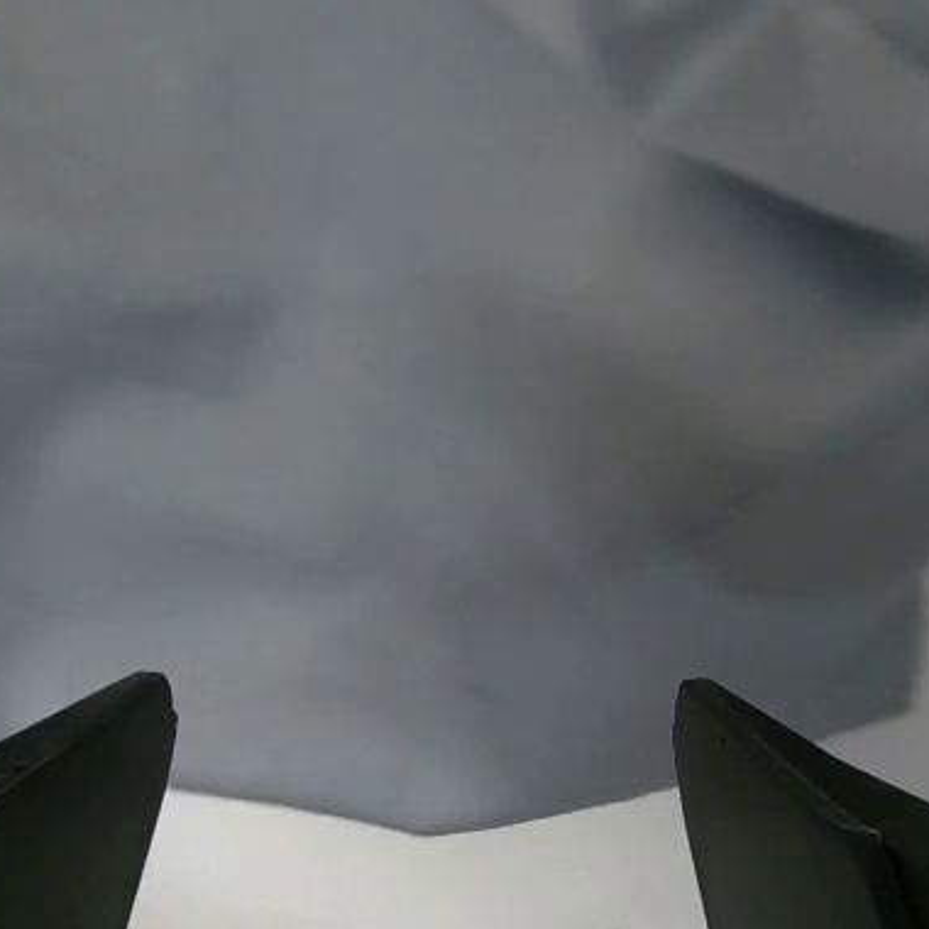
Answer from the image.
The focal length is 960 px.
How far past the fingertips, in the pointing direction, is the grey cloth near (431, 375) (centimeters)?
7.9 centimetres

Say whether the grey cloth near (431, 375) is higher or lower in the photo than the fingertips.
higher

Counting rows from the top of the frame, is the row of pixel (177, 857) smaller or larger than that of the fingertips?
larger

